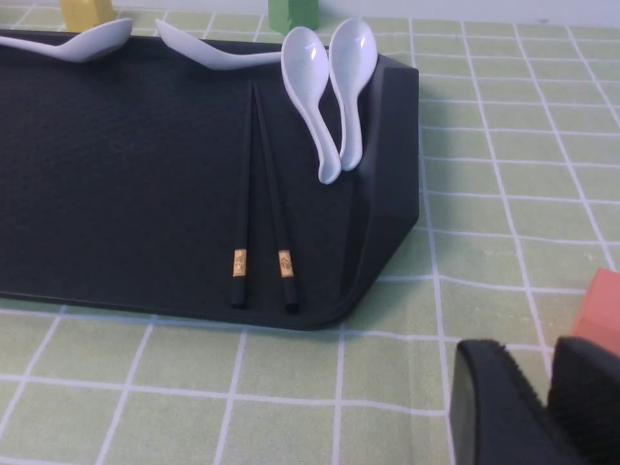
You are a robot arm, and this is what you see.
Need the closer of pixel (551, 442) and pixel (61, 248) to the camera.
pixel (551, 442)
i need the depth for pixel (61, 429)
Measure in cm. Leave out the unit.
23.5
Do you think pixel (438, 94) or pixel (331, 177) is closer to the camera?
pixel (331, 177)
